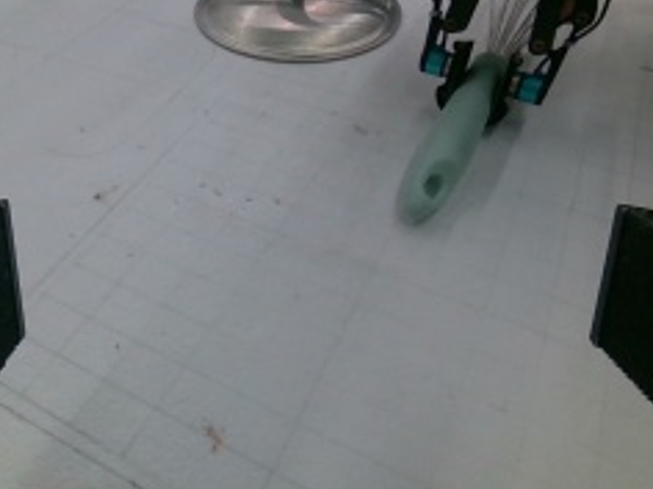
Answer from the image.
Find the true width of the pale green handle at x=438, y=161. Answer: 2.3 centimeters
